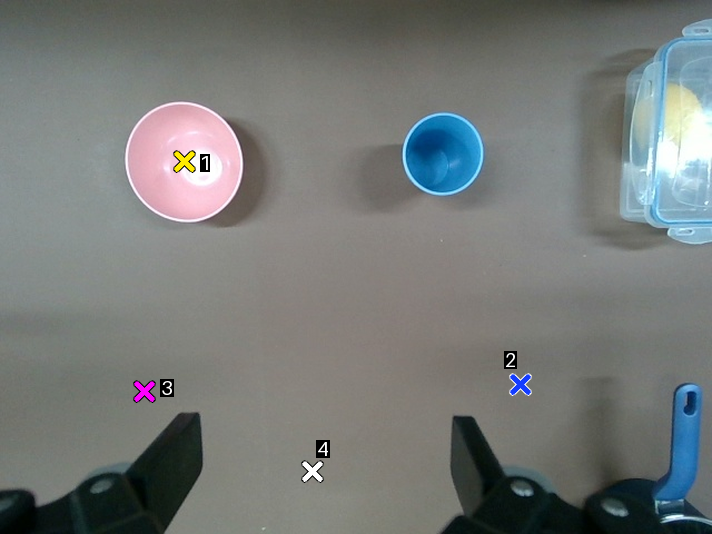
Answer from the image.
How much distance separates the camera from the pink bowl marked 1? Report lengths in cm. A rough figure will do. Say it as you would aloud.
Fifty-three centimetres.

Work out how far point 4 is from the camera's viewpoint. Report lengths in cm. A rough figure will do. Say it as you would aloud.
Sixty centimetres.

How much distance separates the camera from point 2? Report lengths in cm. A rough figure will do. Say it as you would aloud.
Fifty-eight centimetres.

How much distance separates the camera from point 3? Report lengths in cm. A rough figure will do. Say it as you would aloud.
Fifty-eight centimetres.

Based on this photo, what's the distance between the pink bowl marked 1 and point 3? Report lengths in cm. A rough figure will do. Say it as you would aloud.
Thirty-one centimetres.

